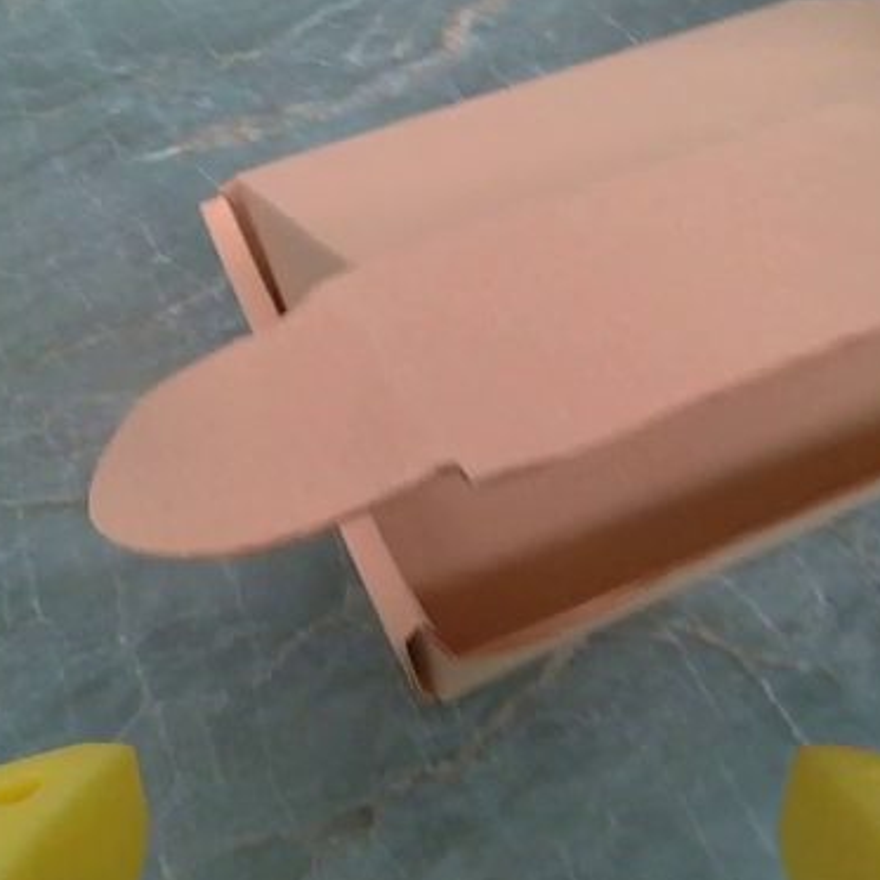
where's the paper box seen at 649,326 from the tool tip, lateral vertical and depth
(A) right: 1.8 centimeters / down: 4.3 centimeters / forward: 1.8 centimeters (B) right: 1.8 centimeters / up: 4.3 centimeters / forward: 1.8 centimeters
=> (B)
